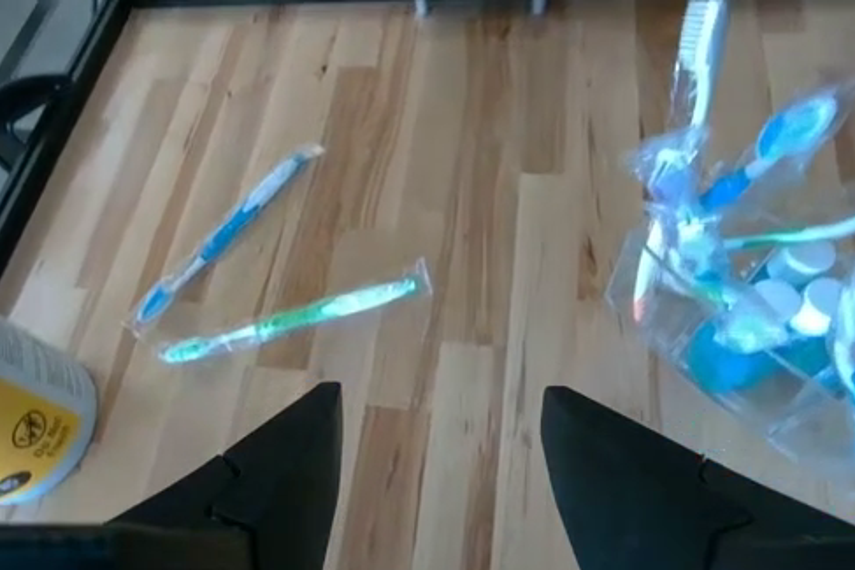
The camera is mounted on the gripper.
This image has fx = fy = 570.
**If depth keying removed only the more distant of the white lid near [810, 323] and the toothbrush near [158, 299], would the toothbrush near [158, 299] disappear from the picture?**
Yes

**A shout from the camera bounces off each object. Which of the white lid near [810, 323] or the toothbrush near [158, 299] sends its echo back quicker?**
The white lid

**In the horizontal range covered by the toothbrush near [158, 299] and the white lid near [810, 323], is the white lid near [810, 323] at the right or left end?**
Right

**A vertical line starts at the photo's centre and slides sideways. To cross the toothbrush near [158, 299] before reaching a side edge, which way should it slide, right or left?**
Left

